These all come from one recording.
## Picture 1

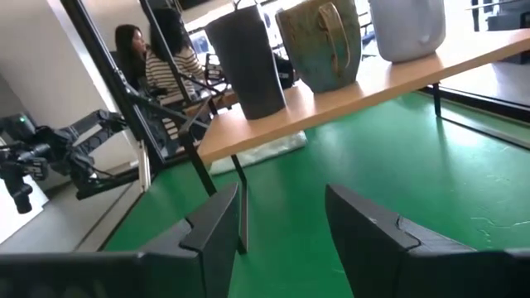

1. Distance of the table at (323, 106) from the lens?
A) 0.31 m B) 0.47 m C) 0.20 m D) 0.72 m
A
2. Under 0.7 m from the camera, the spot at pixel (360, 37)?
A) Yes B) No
A
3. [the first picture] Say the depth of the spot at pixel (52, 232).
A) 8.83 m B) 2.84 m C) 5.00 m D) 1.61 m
B
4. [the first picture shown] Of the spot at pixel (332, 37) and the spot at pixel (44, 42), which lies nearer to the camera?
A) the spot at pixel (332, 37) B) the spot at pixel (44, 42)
A
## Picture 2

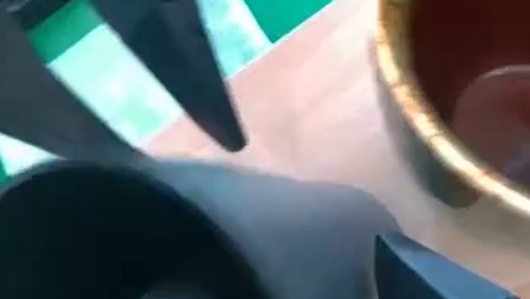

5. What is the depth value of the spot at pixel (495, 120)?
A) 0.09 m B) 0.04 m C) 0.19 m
C
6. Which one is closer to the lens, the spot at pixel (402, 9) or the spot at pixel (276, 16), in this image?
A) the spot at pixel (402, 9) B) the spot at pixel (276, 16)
A
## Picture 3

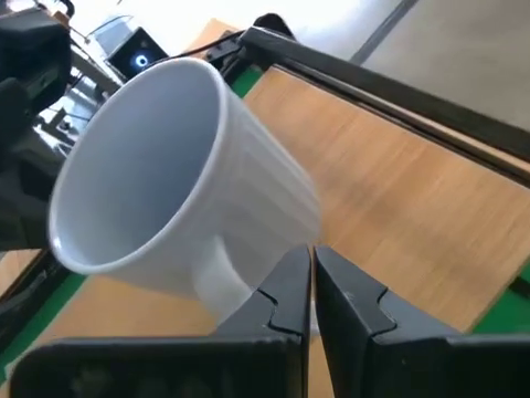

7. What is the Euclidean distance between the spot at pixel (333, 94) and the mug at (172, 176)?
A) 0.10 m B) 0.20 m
A
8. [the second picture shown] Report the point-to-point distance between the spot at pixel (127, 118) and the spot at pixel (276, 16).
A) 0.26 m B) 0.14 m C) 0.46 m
B
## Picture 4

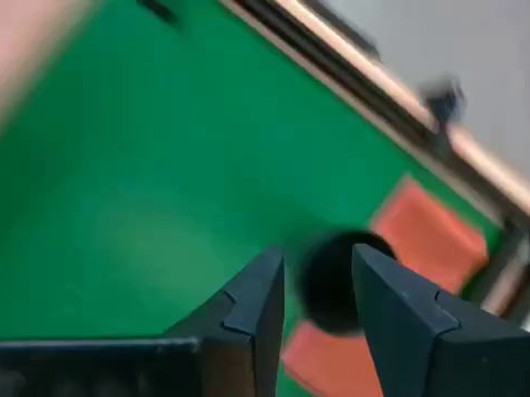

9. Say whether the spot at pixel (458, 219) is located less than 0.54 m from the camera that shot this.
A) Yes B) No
A
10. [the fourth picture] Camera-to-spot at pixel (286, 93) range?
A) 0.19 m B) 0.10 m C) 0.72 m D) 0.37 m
D
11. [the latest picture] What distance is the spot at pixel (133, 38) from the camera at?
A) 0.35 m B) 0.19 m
A
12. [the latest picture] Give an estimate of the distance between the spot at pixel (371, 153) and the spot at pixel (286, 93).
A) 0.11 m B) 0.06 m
A
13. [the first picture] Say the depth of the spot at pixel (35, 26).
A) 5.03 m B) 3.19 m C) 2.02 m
B
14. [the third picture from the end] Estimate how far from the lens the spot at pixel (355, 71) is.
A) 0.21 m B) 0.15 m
A
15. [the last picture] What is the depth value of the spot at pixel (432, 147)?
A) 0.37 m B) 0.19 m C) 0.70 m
A
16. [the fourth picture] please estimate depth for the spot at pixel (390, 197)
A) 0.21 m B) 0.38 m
B
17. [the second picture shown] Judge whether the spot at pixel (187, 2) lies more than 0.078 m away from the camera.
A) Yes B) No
A
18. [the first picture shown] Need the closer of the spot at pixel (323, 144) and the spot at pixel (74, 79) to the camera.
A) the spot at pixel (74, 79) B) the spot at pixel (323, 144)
B
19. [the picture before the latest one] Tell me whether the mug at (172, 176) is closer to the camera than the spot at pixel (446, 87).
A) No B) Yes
B
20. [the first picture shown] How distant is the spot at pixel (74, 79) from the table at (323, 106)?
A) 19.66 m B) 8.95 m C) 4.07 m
C
